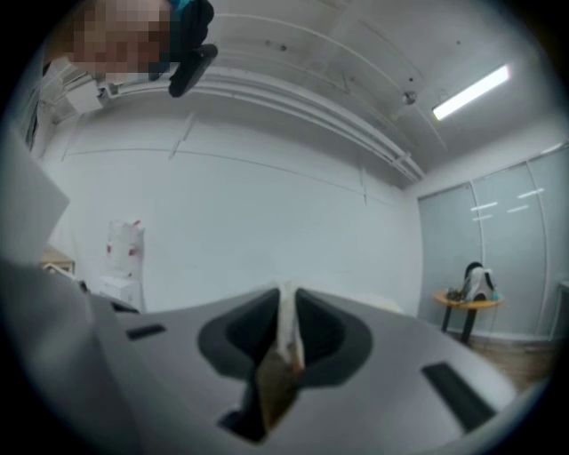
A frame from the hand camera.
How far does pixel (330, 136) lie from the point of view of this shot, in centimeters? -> 187.1 centimeters.
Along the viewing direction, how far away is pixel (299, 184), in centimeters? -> The depth is 147.9 centimeters.
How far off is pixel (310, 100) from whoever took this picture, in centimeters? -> About 111.2 centimeters from the camera.
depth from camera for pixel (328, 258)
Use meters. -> The camera is 1.447 meters from pixel (328, 258).
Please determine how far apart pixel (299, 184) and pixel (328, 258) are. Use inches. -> About 35.4 inches, straight-line.
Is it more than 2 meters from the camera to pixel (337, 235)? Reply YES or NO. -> NO.
